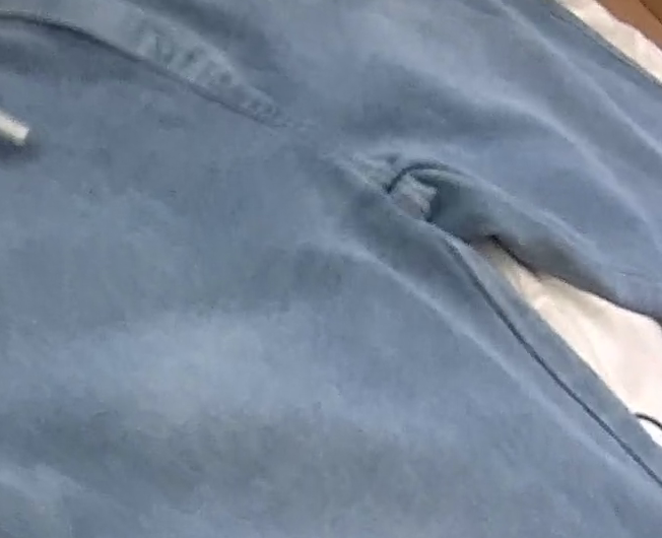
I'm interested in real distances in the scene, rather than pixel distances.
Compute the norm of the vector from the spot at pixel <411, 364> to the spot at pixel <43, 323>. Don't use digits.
one hundred sixty-two millimetres
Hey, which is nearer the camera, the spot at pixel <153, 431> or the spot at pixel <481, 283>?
the spot at pixel <153, 431>
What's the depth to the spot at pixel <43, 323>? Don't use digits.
two hundred eighty millimetres
